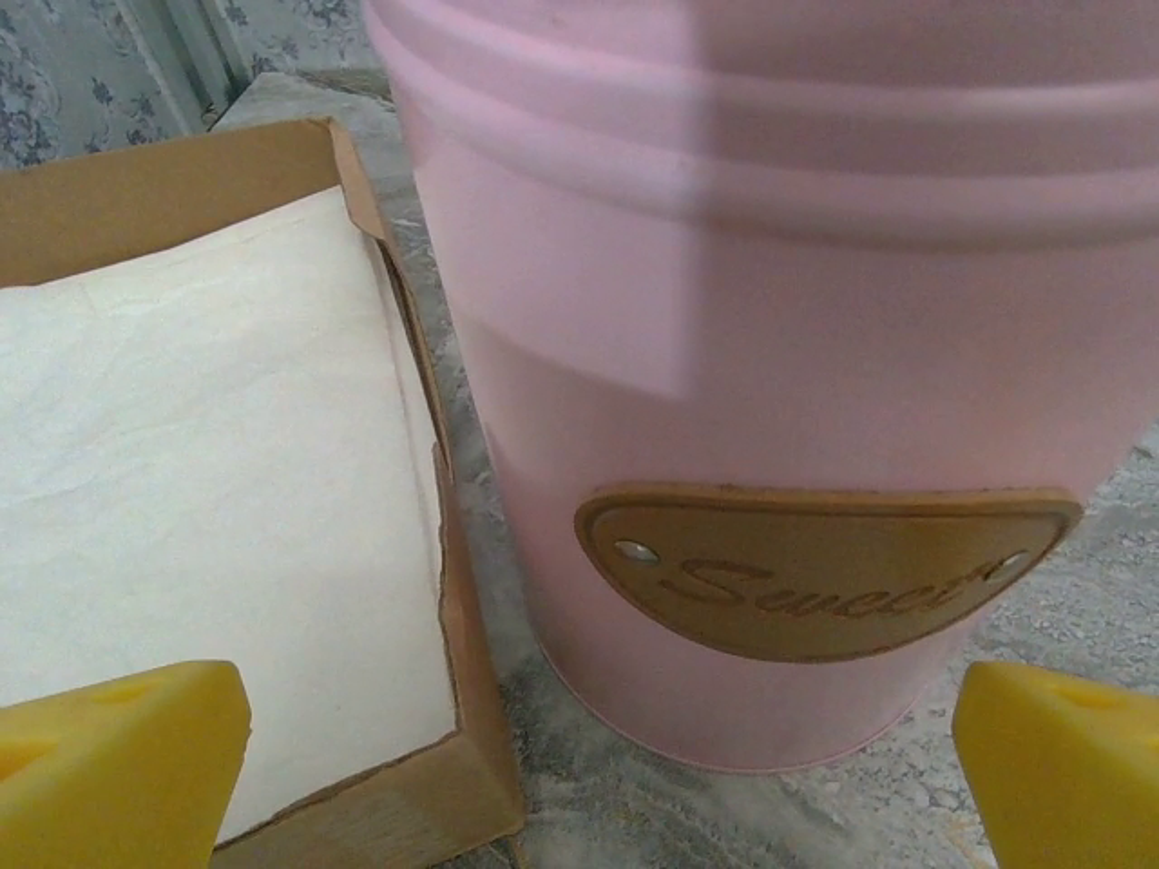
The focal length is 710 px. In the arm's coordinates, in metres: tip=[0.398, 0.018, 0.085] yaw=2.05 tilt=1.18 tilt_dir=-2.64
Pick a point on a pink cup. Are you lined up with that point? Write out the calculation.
Pink cup: at (779, 364)
Where the gripper would land if lowered straight down: (616, 831)
Offset right in the picture: about 0.017 m
Offset up in the picture: about 0.007 m
Picture right, in the arm's axes = (cos(yaw), sin(yaw)) = (cos(2.05), sin(2.05)) = (-0.461, 0.887)
Picture up, in the arm's axes = (-sin(yaw), cos(yaw)) = (-0.887, -0.461)
Move = offset right * picture right + offset up * picture up = 0.017 * (-0.461, 0.887) + 0.007 * (-0.887, -0.461) = (-0.014, 0.012) m
Target = tip + move = (0.398, 0.018) + (-0.014, 0.012) = (0.384, 0.030) m
Length of the move = sqrt((-0.014)^2 + 0.012^2) = 0.018 m
Lined up (within 0.02 m)? 0.018 < 0.02, so yes
